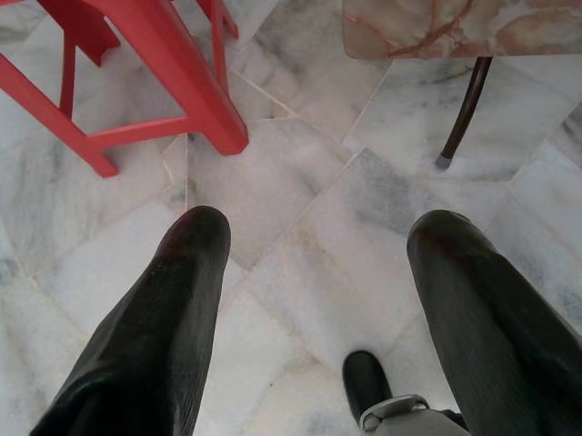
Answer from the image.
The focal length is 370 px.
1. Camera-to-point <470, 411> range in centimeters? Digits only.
7.4
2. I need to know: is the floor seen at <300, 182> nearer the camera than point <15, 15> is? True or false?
true
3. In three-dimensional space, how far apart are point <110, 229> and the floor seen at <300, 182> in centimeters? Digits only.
40.0
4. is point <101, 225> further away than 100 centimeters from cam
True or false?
false
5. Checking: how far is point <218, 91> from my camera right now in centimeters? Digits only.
63.0
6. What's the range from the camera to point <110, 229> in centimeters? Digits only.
75.6
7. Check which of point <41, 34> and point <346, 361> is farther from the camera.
point <41, 34>
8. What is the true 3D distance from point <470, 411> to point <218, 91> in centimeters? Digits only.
63.2
